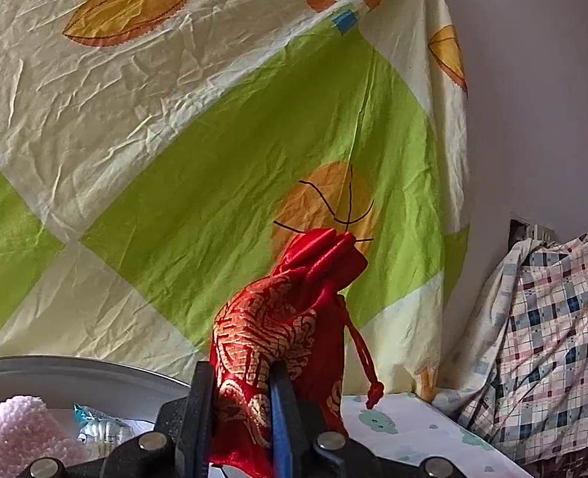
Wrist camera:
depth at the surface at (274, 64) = 0.394 meters.
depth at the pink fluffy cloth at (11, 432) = 0.130 meters.
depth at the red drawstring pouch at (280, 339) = 0.117 meters.
